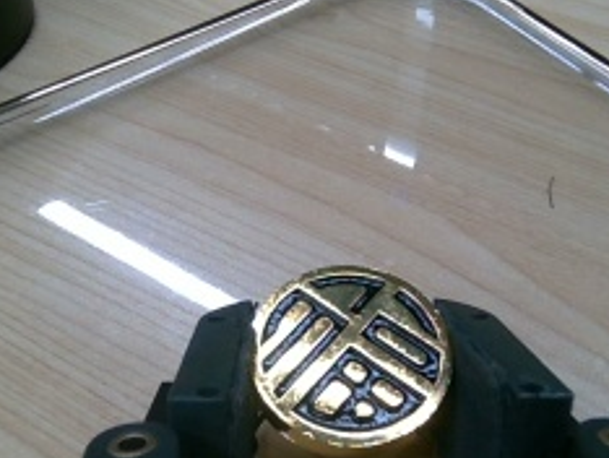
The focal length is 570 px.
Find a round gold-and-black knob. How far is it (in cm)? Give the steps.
Pixel: (350, 355)
Endpoints: (256, 357), (448, 357)
Apparent size = 448 - 256 = 192 px
Real size ≈ 2.6 cm
Distance from the camera = focal length × real size / apparent size = 570 × 2.6 / 192 = 7.7 cm
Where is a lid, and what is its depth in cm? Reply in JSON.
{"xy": [550, 175], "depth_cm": 14.8}
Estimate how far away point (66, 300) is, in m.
0.133
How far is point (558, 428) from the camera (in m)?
0.068
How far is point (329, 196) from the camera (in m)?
0.147
